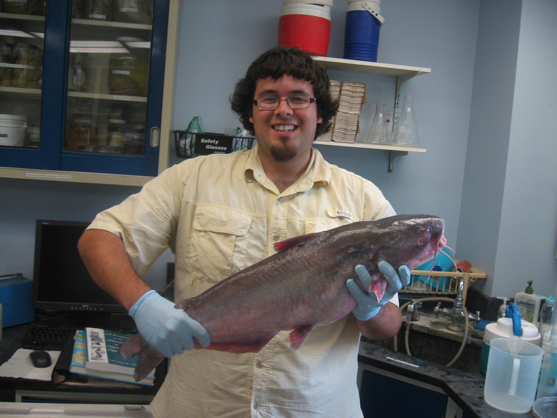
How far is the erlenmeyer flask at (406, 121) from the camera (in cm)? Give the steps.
Endpoints: (411, 95), (401, 146)
True span ≈ 33.7 cm
Span in the image = sqrt((411 - 401)^2 + (146 - 95)^2) = 52 px
Focal length ≈ 420 px
Distance = focal length * true span / span in the image = 420 * 33.7 / 52 = 272.2 cm
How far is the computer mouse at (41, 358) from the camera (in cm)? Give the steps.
Endpoints: (29, 358), (50, 358)
True span ≈ 10.3 cm
Span in the image = 50 - 29 = 21 px
Distance = focal length * true span / span in the image = 420 * 10.3 / 21 = 206.0 cm
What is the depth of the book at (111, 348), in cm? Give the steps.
Endpoints: (72, 356), (155, 370)
True span ≈ 39.4 cm
Span in the image = sqrt((155 - 72)^2 + (370 - 356)^2) = 84 px
Distance = focal length * true span / span in the image = 420 * 39.4 / 84 = 197.0 cm
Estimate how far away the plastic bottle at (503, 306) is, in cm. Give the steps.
Endpoints: (502, 296), (504, 317)
True span ≈ 11.1 cm
Span in the image = sqrt((504 - 502)^2 + (317 - 296)^2) = 21 px
Distance = focal length * true span / span in the image = 420 * 11.1 / 21 = 222.0 cm
